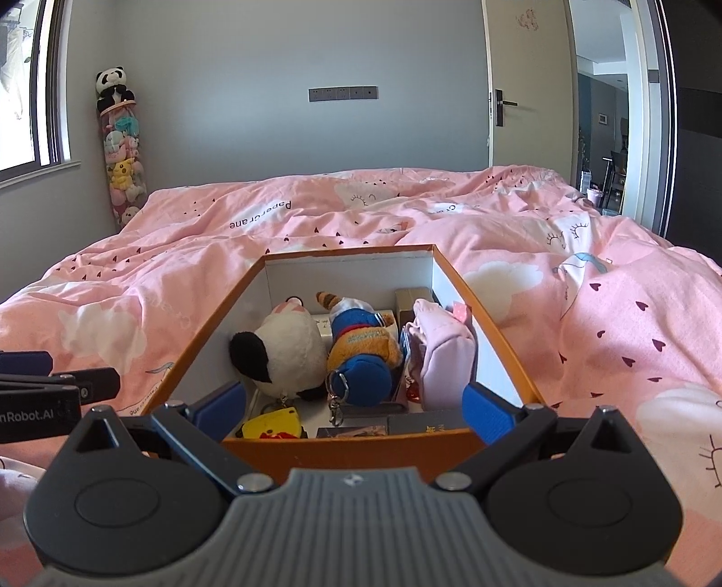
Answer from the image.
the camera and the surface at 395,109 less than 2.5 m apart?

Yes

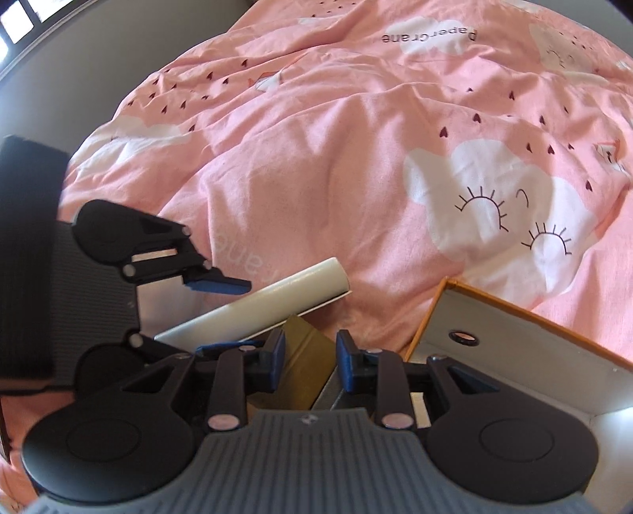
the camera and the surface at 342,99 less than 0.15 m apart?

No

